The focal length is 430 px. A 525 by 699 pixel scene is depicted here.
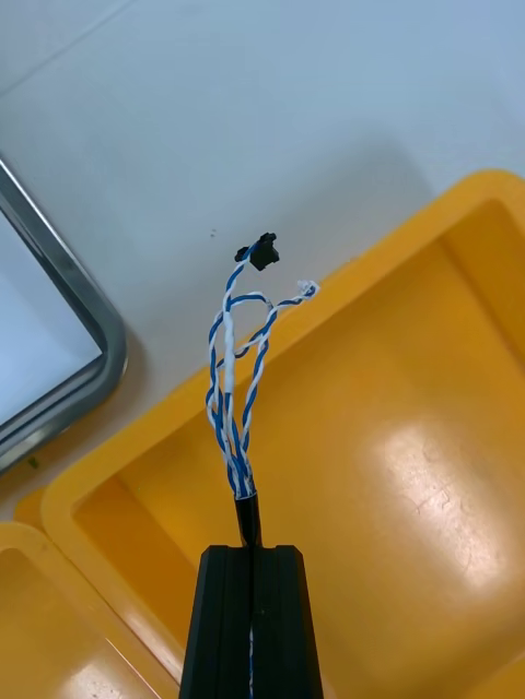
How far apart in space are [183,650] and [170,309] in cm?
19.6

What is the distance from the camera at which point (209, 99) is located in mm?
267

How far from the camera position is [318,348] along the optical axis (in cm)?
28.6

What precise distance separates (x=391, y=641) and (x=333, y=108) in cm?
37.3

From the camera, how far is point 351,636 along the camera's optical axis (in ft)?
1.01

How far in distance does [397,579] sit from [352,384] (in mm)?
147

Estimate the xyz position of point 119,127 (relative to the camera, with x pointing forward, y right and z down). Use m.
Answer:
(0.265, -0.083, -0.138)

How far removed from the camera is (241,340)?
0.28 meters

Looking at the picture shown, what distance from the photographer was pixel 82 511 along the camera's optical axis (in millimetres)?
232

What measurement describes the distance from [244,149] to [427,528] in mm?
287

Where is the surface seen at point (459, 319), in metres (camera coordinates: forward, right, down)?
(0.291, 0.140, -0.020)

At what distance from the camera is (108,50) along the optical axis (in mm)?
260

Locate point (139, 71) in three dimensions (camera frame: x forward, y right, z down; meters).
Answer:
(0.262, -0.070, -0.171)

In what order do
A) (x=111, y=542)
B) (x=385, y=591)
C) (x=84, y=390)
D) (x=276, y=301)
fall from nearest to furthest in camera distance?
(x=111, y=542), (x=84, y=390), (x=276, y=301), (x=385, y=591)

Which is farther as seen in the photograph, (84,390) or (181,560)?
(181,560)

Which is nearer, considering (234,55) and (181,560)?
(234,55)

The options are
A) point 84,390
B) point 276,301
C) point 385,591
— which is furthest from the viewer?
point 385,591

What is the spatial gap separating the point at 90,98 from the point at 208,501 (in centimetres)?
26.8

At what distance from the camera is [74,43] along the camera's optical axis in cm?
25.8

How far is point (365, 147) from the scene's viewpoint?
0.28m

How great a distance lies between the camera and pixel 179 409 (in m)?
0.22

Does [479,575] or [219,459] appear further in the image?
[479,575]

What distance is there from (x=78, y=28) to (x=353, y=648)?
0.45 meters
